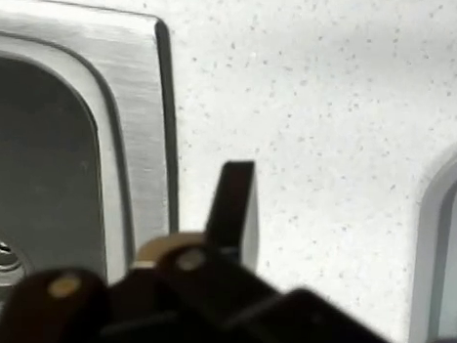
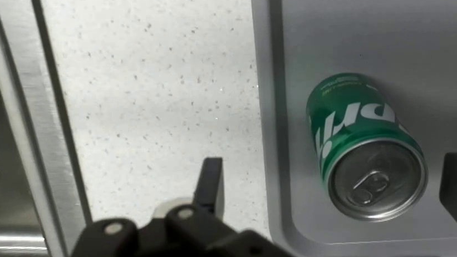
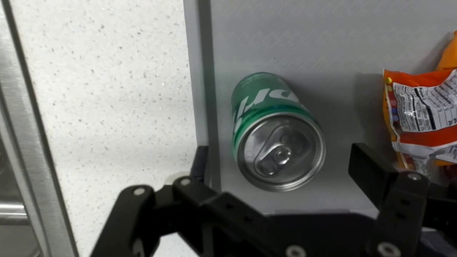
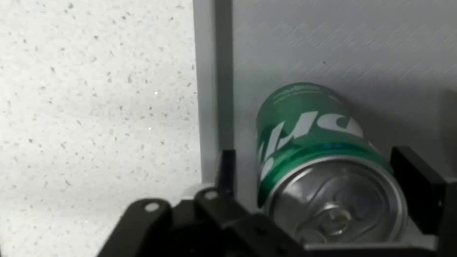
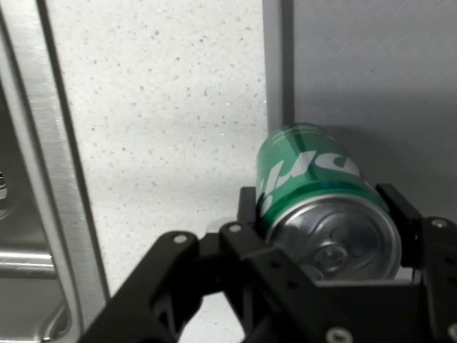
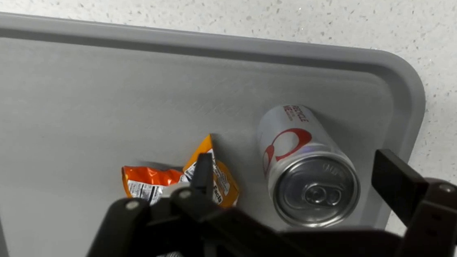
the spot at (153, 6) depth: 242 millimetres
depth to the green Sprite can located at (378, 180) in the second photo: 216 millimetres
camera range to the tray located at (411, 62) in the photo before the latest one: 233 millimetres
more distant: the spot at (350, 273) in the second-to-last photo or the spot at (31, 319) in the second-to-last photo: The spot at (31, 319) in the second-to-last photo
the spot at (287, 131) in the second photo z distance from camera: 320 millimetres
